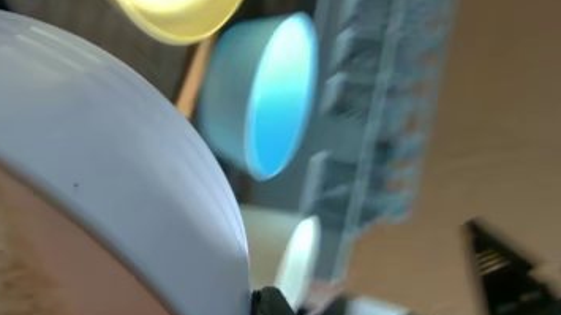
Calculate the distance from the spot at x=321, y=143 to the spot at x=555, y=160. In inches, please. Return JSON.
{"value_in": 27.2}

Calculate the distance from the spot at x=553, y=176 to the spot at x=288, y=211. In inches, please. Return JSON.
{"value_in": 27.8}

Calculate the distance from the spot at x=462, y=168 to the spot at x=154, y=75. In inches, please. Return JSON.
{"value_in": 33.0}

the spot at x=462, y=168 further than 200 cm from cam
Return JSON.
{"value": false}

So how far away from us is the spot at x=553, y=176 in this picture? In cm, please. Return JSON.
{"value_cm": 97.2}

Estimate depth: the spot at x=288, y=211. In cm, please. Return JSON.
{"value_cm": 46.3}

